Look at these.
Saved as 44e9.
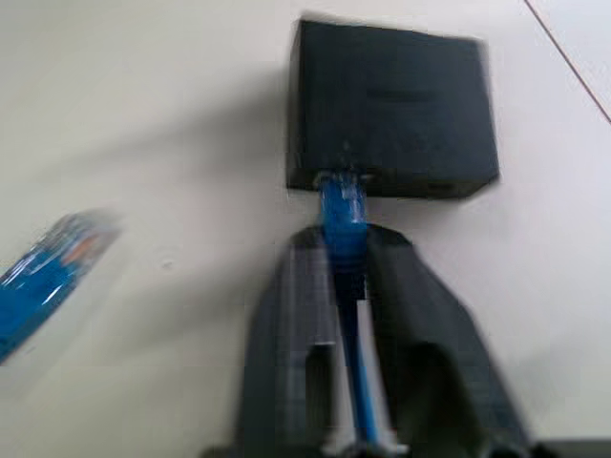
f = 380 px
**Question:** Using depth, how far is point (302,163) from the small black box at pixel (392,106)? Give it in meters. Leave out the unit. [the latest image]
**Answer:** 0.027

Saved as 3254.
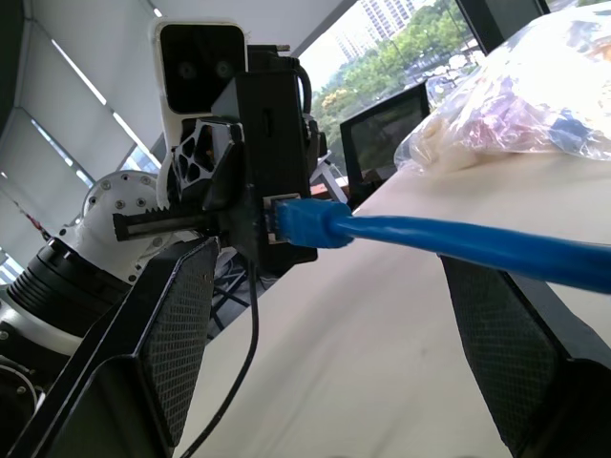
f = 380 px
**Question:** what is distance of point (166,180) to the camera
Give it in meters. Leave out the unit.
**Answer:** 0.179

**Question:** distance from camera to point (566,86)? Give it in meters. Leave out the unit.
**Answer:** 0.370

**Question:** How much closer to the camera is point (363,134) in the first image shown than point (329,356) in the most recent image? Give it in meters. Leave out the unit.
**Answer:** 0.253

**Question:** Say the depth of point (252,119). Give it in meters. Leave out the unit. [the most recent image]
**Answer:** 0.113

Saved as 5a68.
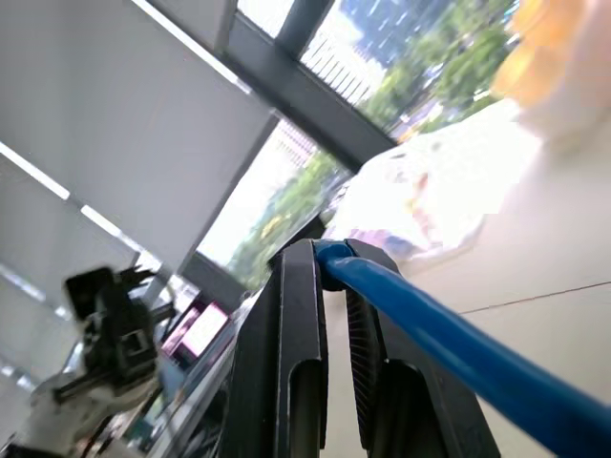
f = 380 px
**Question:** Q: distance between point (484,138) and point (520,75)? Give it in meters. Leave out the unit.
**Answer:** 0.120

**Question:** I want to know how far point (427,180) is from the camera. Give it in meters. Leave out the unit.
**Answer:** 0.510

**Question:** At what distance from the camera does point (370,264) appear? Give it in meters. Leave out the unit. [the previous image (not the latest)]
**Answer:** 0.440

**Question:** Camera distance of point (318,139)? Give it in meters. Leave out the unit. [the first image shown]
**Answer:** 0.091

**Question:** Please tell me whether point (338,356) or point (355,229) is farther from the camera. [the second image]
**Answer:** point (338,356)

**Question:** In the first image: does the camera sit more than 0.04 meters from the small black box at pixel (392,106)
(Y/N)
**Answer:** Y

